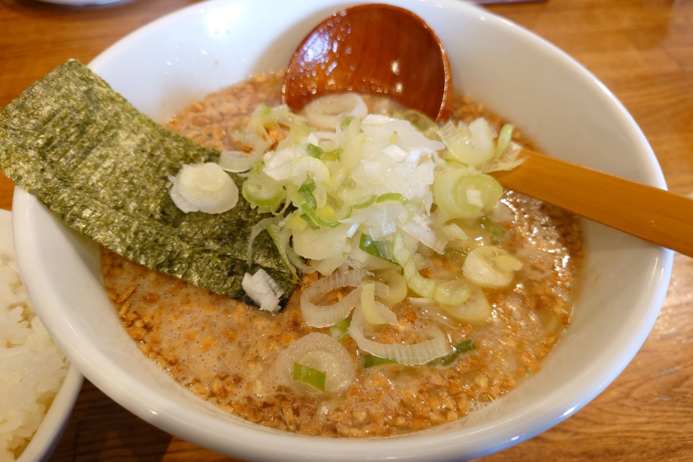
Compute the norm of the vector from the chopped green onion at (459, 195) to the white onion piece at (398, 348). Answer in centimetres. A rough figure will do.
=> 6
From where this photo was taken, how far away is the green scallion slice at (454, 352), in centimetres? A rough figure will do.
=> 16
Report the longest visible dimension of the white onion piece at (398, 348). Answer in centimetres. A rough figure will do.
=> 3
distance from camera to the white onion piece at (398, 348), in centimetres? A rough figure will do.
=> 16
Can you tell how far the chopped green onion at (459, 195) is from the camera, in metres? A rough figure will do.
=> 0.18
